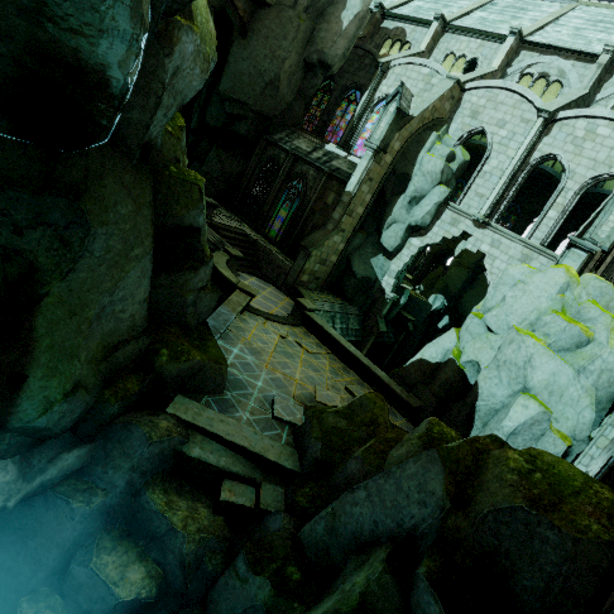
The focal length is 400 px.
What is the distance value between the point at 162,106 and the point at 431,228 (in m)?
18.2

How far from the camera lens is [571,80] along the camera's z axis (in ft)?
74.3

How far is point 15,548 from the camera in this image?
8.84 m

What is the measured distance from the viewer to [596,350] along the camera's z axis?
12681mm

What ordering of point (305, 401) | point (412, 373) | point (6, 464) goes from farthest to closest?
point (412, 373)
point (305, 401)
point (6, 464)

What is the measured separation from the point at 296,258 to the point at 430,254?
72.0 ft

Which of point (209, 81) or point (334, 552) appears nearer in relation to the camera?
point (334, 552)

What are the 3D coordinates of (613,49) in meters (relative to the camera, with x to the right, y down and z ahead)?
(16.82, -14.08, 20.43)

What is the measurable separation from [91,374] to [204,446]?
10.0 feet

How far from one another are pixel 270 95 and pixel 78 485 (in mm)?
24558

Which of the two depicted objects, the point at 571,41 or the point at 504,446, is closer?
the point at 504,446

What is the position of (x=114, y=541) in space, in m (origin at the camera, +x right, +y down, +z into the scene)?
(-3.88, 4.76, 8.75)

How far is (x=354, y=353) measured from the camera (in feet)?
60.3

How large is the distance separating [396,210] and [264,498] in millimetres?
18853

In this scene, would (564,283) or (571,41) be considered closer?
(564,283)

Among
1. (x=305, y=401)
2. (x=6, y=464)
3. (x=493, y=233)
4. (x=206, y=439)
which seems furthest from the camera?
(x=493, y=233)

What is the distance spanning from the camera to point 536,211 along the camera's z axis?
1360 inches

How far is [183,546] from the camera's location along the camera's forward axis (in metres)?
8.63

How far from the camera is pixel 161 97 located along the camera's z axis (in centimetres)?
817

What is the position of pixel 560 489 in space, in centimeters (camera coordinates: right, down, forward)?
(394, 282, 609)

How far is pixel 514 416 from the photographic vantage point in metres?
12.8

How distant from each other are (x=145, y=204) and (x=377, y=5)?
3171 centimetres

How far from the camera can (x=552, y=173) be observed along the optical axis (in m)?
31.1
